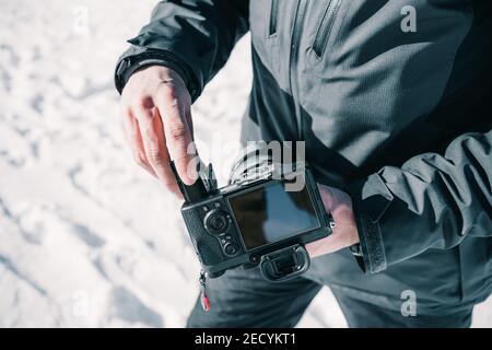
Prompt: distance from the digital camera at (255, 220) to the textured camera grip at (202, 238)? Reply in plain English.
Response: Just about 53 mm.

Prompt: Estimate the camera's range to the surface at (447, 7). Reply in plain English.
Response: Roughly 543 mm from the viewpoint.

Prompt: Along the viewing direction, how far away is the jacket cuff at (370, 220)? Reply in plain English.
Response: It's about 556 mm away.

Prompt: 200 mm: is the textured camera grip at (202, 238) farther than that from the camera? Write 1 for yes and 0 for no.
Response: 1

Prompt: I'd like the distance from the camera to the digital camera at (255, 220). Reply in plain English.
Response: It's 582 mm away.

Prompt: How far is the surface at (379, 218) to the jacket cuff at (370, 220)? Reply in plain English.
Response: They're about 9 mm apart.

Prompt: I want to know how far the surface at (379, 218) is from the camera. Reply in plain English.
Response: Its depth is about 557 mm.

